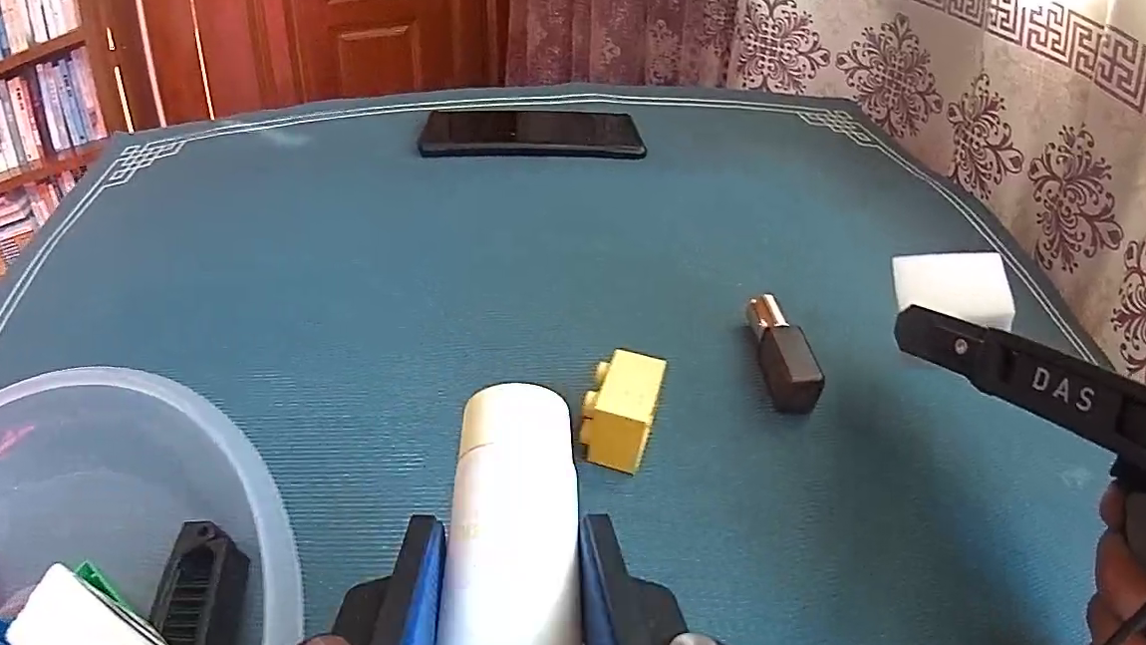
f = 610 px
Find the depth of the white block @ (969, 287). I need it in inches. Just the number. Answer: 7.6
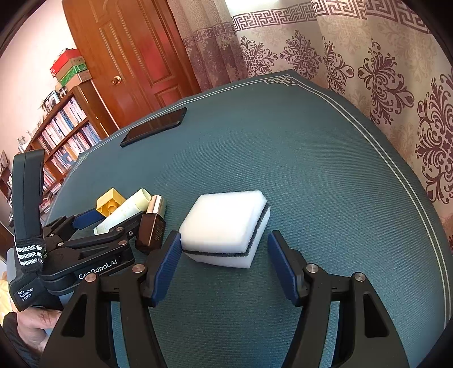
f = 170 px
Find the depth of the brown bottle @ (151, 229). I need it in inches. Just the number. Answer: 5.6
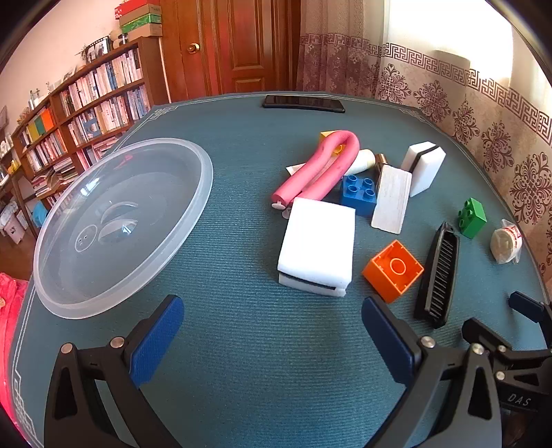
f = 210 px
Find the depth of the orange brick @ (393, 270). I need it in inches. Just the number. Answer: 5.1
